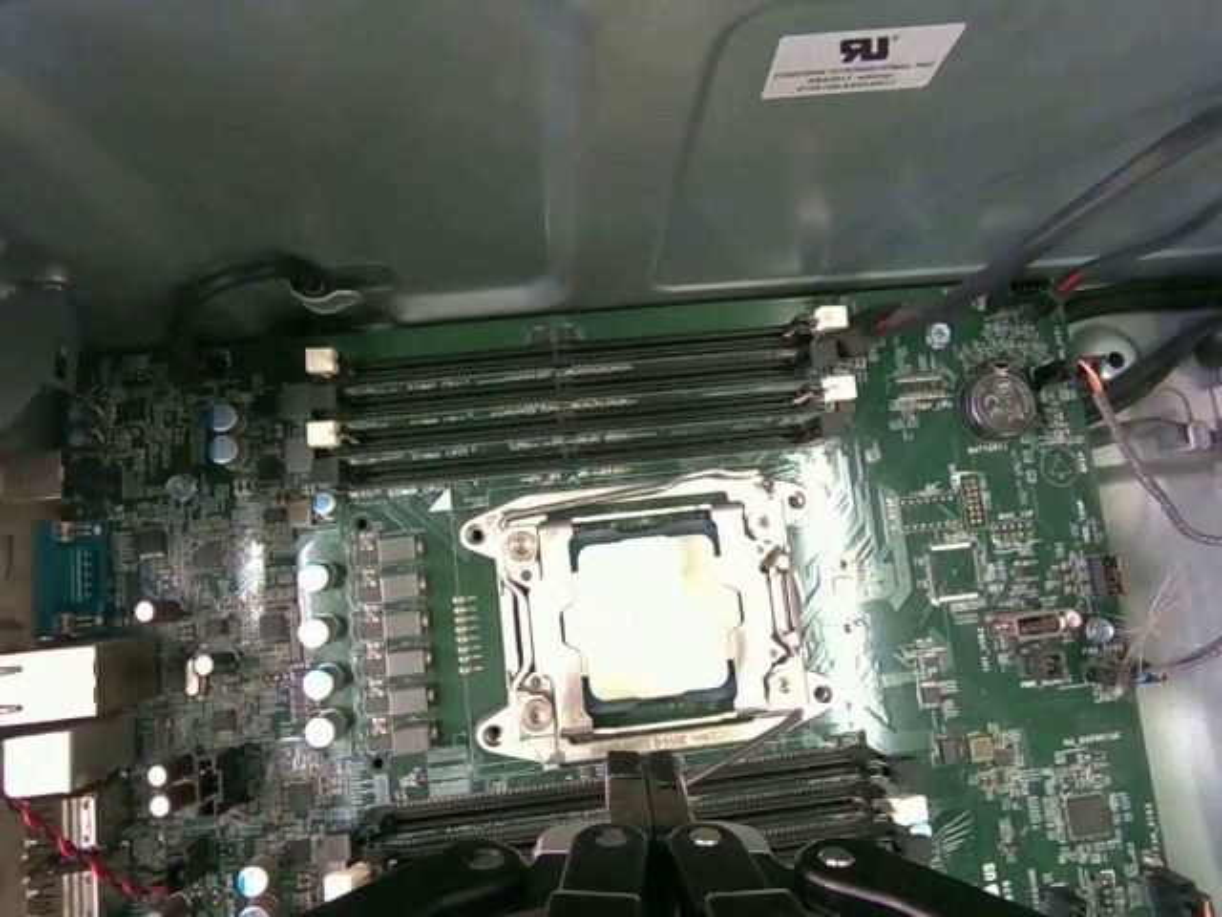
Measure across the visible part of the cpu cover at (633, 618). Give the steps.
True span ≈ 8.4 cm
Endpoints: (503, 636), (798, 597)
Span in pixels = √((798 − 503)² + (636 − 597)²) = 298 px
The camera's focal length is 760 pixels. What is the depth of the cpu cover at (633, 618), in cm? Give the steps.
Distance from the camera = focal length × true span / span in pixels = 760 × 8.4 / 298 = 21.4 cm
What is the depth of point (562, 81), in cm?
12.4
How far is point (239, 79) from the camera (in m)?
0.118
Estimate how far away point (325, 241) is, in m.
0.176
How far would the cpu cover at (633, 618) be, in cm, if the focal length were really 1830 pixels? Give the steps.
Distance from the camera = focal length × true span / span in pixels = 1830 × 8.4 / 298 = 51.6 cm
